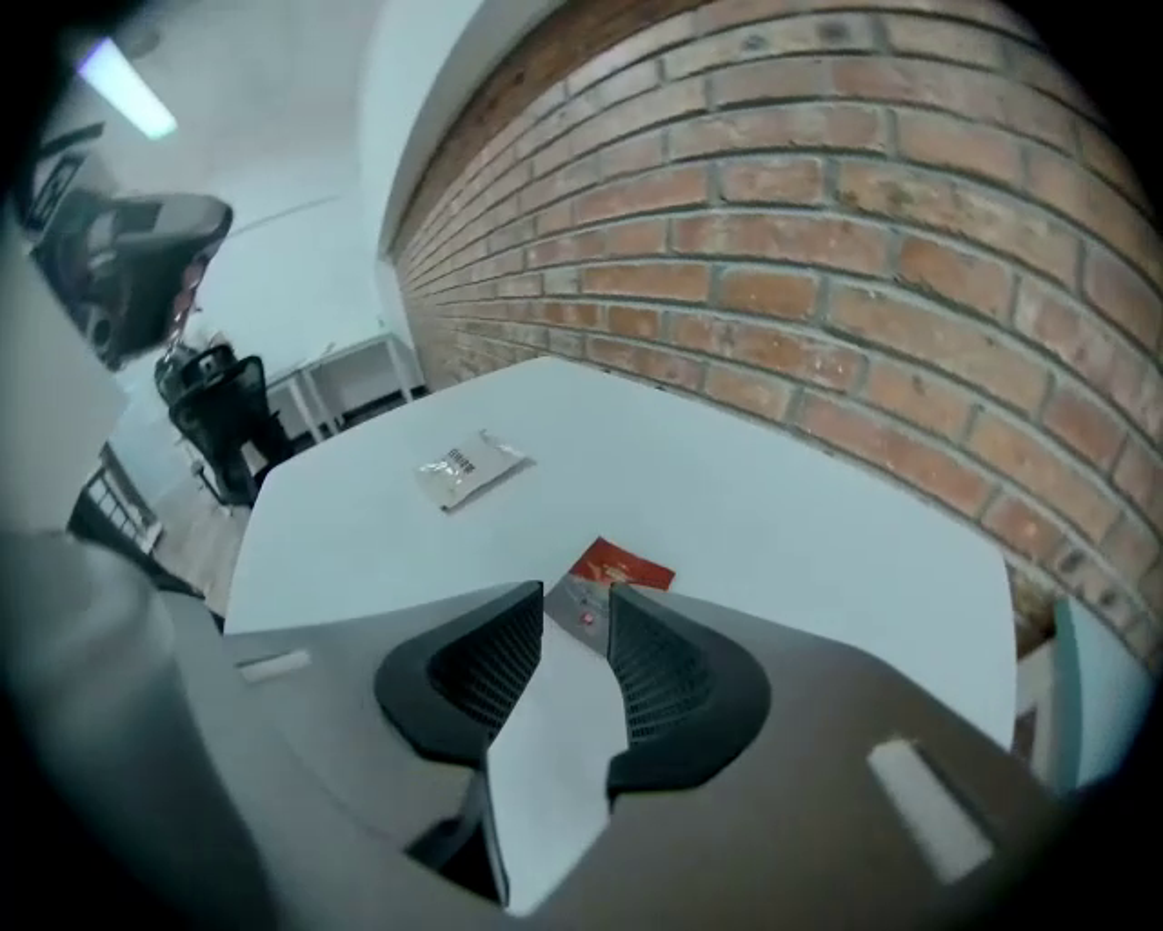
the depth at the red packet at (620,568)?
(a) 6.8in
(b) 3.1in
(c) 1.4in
a
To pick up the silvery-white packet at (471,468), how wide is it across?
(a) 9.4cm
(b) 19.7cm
a
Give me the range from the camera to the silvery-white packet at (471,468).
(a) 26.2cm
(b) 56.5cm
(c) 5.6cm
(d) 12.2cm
a
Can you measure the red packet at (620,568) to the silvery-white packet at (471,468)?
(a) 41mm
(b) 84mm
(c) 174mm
c
